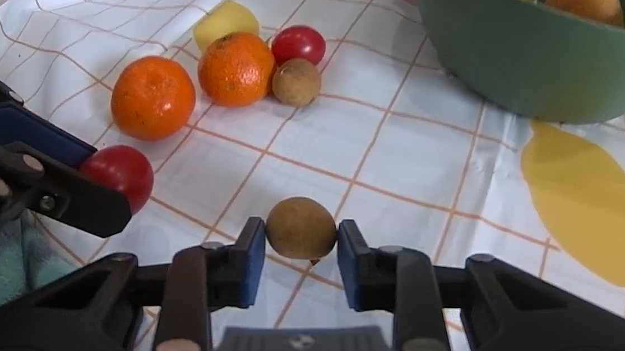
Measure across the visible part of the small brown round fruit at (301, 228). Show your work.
Actual size: about 2.2 cm
Edge pixels: (287, 257), (315, 201)
Apparent size = sqrt((315 - 287)^2 + (257 - 201)^2) = 63 px
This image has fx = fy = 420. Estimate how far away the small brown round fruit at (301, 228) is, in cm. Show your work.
Depth = focal length * actual size / apparent size = 420 * 2.2 / 63 = 14.7 cm
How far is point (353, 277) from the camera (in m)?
0.102
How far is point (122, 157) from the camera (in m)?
0.150
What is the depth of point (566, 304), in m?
0.062
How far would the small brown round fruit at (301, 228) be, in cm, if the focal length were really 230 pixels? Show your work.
Depth = focal length * actual size / apparent size = 230 * 2.2 / 63 = 8.0 cm
